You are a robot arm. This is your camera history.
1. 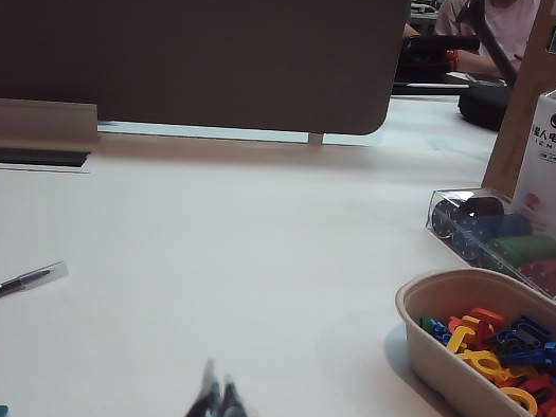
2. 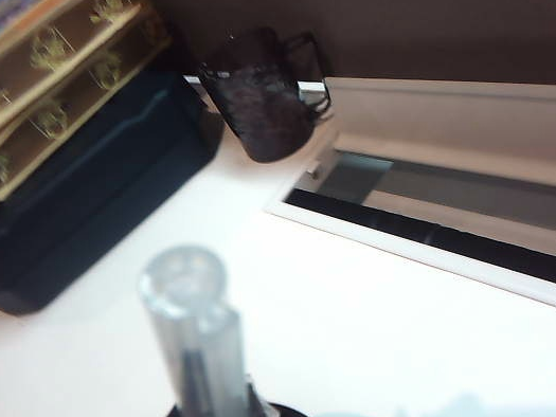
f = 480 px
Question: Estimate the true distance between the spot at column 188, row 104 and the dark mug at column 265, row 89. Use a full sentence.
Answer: The distance from the spot at column 188, row 104 to the dark mug at column 265, row 89 is 96 mm.

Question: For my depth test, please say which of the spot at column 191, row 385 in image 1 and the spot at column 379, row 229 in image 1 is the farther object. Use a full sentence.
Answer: Between the spot at column 191, row 385 in image 1 and the spot at column 379, row 229 in image 1, the object deeper in the scene is the spot at column 379, row 229 in image 1.

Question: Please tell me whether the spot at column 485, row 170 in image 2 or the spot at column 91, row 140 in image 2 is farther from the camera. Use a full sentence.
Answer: In terms of distance to the camera, between the spot at column 485, row 170 in image 2 and the spot at column 91, row 140 in image 2 the larger belongs to the spot at column 91, row 140 in image 2.

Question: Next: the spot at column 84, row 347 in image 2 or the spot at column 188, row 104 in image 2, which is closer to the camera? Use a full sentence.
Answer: Weighing the spot at column 84, row 347 in image 2 against the spot at column 188, row 104 in image 2 for camera distance, the nearer is the spot at column 84, row 347 in image 2.

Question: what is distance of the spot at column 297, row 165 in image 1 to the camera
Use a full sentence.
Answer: The estimated depth of the spot at column 297, row 165 in image 1 from the camera is 667 mm.

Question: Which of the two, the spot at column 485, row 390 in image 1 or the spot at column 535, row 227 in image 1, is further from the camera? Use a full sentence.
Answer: Given the spot at column 485, row 390 in image 1 and the spot at column 535, row 227 in image 1, the farther one from the lens is the spot at column 535, row 227 in image 1.

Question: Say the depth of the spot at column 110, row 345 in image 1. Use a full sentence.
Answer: From where the picture was taken, the spot at column 110, row 345 in image 1 is about 327 mm away.

